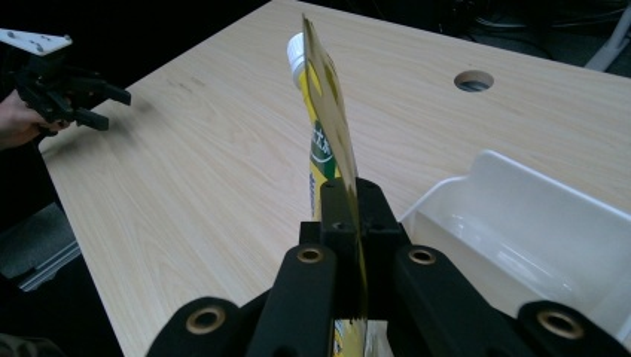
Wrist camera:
The Euclidean distance from the surface at [26, 228] to the tray at [536, 216] measures 1.894 m.
From the look of it, the tray at [536, 216] is 0.244 m from the camera.
Along the camera's viewing axis, the surface at [560, 204] is 0.222 m out.
